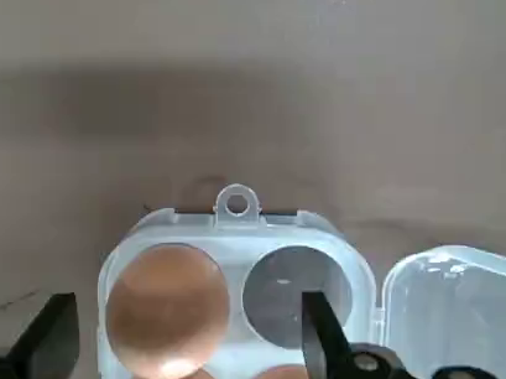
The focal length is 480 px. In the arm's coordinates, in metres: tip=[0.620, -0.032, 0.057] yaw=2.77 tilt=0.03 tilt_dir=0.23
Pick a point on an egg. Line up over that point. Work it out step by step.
Egg: at (170, 312)
Where the gripper would land: (193, 299)
Error right in the picture ≈ -0.007 m
Error up in the picture ≈ -0.003 m
Picture right, in the arm's axes = (cos(yaw), sin(yaw)) = (cos(2.77), sin(2.77)) = (-0.932, 0.363)
Picture up, in the arm's axes = (-sin(yaw), cos(yaw)) = (-0.363, -0.932)
Move = error right * picture right + error up * picture up = -0.007 * (-0.932, 0.363) + (-0.003) * (-0.363, -0.932) = (0.008, 0.000) m
Target = tip + move = (0.620, -0.032) + (0.008, 0.000) = (0.628, -0.032) m
Length of the move = sqrt(0.008^2 + 0.000^2) = 0.008 m
Lined up before moving (within 0.02 m)? 0.008 < 0.02, so yes
